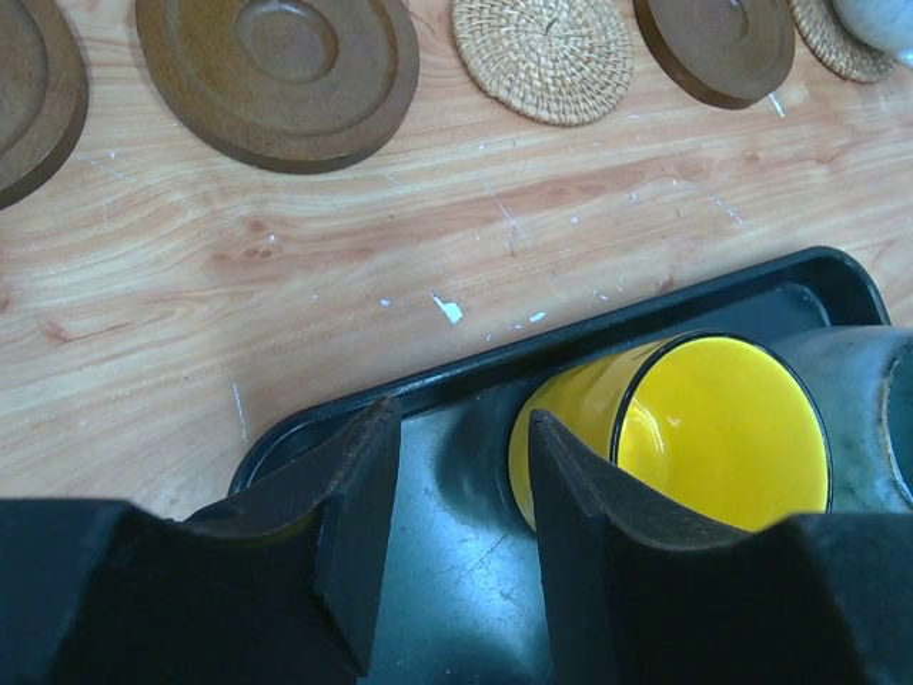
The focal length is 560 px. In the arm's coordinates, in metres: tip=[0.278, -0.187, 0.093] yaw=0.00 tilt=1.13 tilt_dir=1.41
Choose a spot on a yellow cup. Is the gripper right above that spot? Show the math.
Yellow cup: pixel (713, 430)
Going straight down, the gripper lands at: (398, 435)
Offset right in the image ≈ 0.122 m
Offset up in the image ≈ 0.005 m
Image right, in the arm's axes = (cos(yaw), sin(yaw)) = (cos(0.00), sin(0.00)) = (1.000, 0.000)
Image up, in the arm's axes = (-sin(yaw), cos(yaw)) = (0.000, 1.000)
Move = offset right × image right + offset up × image up = 0.122 × (1.000, 0.000) + 0.005 × (0.000, 1.000) = (0.122, 0.005) m
Goal = tip + move = (0.278, -0.187) + (0.122, 0.005) = (0.400, -0.182) m
Length of the move = √(0.122² + 0.005²) = 0.122 m
Lined up (within 0.02 m)? 0.122 ≥ 0.02, so no
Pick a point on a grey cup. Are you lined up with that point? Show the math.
Grey cup: pixel (873, 414)
Going straight down, the gripper lands at: (398, 435)
Offset right in the image ≈ 0.156 m
Offset up in the image ≈ 0.010 m
Image right, in the arm's axes = (cos(yaw), sin(yaw)) = (cos(0.00), sin(0.00)) = (1.000, 0.000)
Image up, in the arm's axes = (-sin(yaw), cos(yaw)) = (0.000, 1.000)
Move = offset right × image right + offset up × image up = 0.156 × (1.000, 0.000) + 0.010 × (0.000, 1.000) = (0.156, 0.010) m
Goal = tip + move = (0.278, -0.187) + (0.156, 0.010) = (0.434, -0.177) m
Length of the move = √(0.156² + 0.010²) = 0.156 m
Lined up (within 0.02 m)? 0.156 ≥ 0.02, so no
